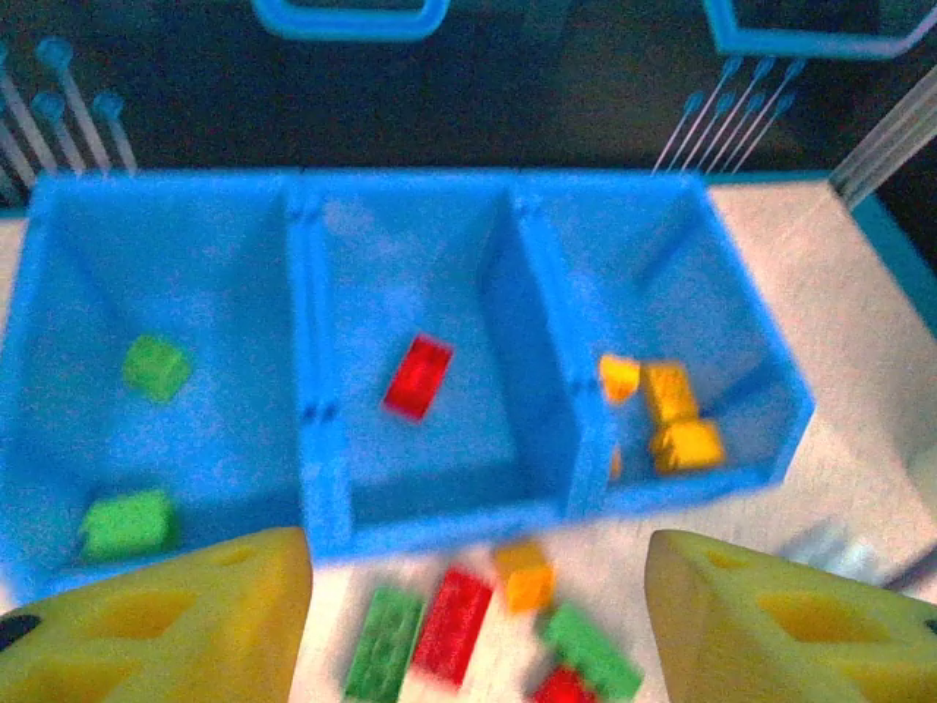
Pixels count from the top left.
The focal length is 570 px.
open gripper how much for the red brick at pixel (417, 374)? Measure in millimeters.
Best guess: 32mm.
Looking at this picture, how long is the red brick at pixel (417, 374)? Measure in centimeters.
Estimated 6.2cm.
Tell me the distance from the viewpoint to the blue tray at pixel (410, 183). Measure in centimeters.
It's about 39.0cm away.
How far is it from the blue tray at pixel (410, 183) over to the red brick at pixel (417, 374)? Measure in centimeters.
I'd say 13.4cm.
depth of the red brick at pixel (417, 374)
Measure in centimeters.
The camera is 41.7cm from the red brick at pixel (417, 374).
